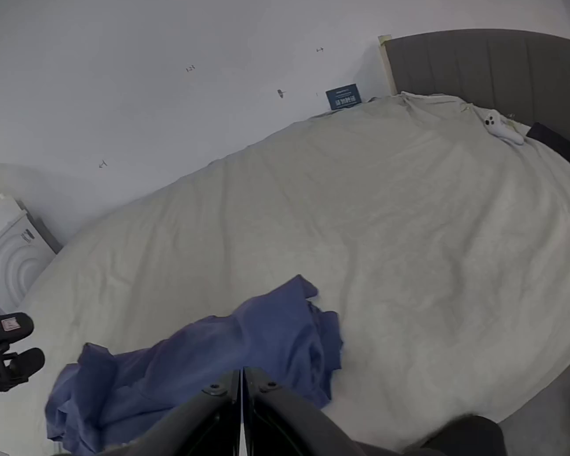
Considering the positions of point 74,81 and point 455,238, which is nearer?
point 455,238

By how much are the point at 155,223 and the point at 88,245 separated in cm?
42.9

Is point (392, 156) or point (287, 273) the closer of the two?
point (287, 273)

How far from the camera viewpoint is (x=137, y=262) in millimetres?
522

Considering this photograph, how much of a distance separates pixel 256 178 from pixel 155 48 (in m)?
0.897

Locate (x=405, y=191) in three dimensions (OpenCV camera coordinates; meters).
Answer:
(0.222, -0.072, 0.432)

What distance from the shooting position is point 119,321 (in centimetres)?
36.8

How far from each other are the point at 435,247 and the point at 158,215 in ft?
2.462

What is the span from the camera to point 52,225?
1.122m

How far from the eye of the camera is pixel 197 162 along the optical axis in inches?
47.16

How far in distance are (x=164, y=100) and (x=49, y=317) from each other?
3.410 feet

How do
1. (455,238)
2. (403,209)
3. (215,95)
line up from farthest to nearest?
(215,95) → (403,209) → (455,238)

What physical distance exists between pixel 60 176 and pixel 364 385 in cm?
163.6

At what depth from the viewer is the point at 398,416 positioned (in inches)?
6.49

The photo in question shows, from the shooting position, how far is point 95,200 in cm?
114.0

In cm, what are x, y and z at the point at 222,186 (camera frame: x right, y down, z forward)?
(-18.7, -13.1, 74.5)

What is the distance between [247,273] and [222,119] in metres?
0.992

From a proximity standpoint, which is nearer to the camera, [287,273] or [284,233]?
[287,273]

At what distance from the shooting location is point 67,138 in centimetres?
93.9

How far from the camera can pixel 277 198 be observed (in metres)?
0.548

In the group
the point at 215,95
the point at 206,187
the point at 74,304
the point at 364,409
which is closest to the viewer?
the point at 364,409

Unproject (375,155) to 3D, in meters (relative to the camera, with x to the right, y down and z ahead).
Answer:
(0.224, -0.180, 0.582)

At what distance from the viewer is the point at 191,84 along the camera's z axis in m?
1.015
